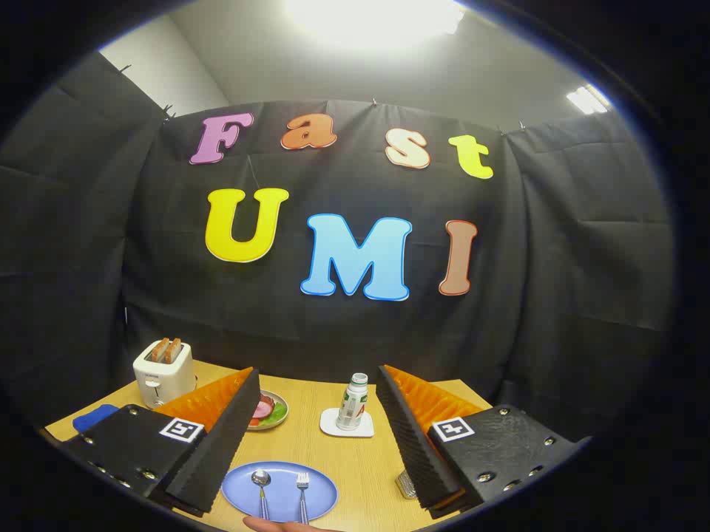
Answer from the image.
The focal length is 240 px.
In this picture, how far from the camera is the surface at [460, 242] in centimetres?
Roughly 79.4 cm.
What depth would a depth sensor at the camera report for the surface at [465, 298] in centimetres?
Roughly 78.8 cm.
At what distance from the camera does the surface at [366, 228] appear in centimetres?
Roughly 77.5 cm.
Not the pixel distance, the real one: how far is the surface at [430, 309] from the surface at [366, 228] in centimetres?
Roughly 37.1 cm.
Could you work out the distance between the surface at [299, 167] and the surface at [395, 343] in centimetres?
Roughly 76.7 cm.
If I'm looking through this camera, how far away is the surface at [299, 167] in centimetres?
Roughly 77.1 cm.
